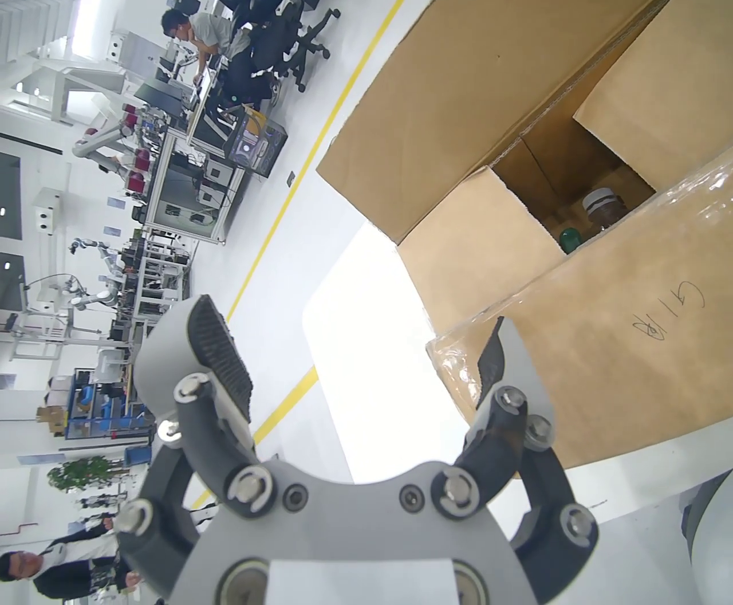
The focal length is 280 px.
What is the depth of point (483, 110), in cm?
22.8
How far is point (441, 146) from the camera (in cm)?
25.0
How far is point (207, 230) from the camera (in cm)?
330.7
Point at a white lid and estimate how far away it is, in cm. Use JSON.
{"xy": [598, 197], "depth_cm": 27.9}
